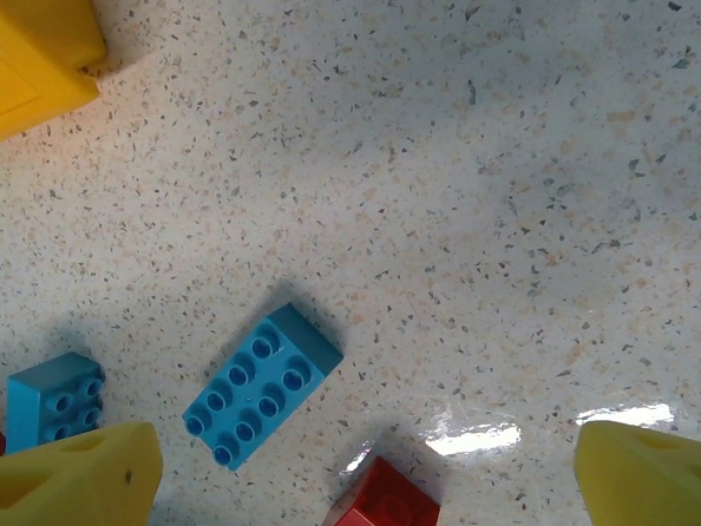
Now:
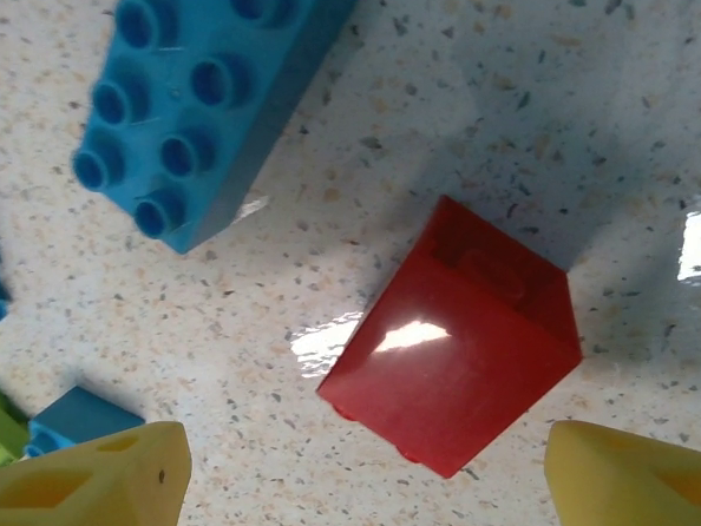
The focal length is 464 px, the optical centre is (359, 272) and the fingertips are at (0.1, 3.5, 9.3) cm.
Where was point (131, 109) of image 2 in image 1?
[225, 408]
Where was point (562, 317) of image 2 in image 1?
out of view
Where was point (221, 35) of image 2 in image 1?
[274, 385]
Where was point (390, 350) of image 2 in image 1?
out of view
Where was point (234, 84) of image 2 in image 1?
[276, 408]
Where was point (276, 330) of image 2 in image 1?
[276, 511]
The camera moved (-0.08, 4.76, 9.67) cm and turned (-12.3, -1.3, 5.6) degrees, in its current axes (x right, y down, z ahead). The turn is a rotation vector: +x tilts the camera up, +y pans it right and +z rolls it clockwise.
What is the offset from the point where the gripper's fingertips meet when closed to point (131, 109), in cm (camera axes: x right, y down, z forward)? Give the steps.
In image 1: (225, 408)
Lens distortion: small
Without the rotation = (225, 408) rotated by (12.3, 1.3, -5.6) degrees = (250, 316)
Shift in y = 316 - 109 = 207 px
Pixels from centre = 316 - 272 = 44 px
Depth = (focal length * move down - pixels from centre * move ahead) / shift = (464 * 4.76 - 44 * 9.67) / 207 = (2208.64 - 425.48) / 207 = 1783.16 / 207 = 8.6 cm
Right of the camera = (x - centre x) * depth / focal length = (131 - 359) * 8.6 / 464 = -4.2 cm
Down from the camera = (y - centre y) * depth / focal length = (109 - 272) * 8.6 / 464 = -3.0 cm
From the fingertips = (right, down, depth) - fingertips = (-4.2, -3.0, 8.6) - (0.1, 3.5, 9.3) = (-4.3, -6.5, -0.7) cm
If I closed now, would that point be between the fingertips? no
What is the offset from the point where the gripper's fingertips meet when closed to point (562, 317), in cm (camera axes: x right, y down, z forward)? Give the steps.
In image 1: out of view, so can't triangulate
Depth ≈ 7.9 cm
Right of the camera = (x - centre x) * depth / focal length = (562 - 359) * 7.9 / 464 = 3.5 cm
Down from the camera = (y - centre y) * depth / focal length = (317 - 272) * 7.9 / 464 = 0.8 cm
From the fingertips = (right, down, depth) - fingertips = (3.5, 0.8, 7.9) - (0.1, 3.5, 9.3) = (3.4, -2.7, -1.4) cm
If I closed now, would that point be between the fingertips? no
